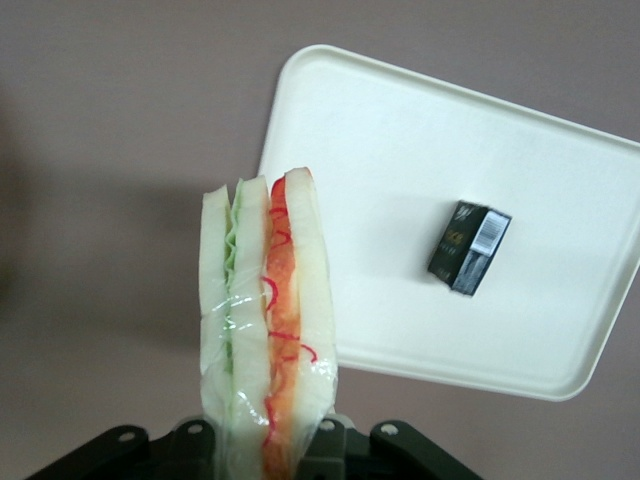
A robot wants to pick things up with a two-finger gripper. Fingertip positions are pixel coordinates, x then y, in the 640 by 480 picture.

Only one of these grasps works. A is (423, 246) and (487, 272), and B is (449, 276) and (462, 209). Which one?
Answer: A

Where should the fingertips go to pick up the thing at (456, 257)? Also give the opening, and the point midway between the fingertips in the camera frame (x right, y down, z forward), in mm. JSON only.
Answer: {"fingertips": [[436, 211], [482, 286]], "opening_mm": 83, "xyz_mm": [120, 4, 341]}

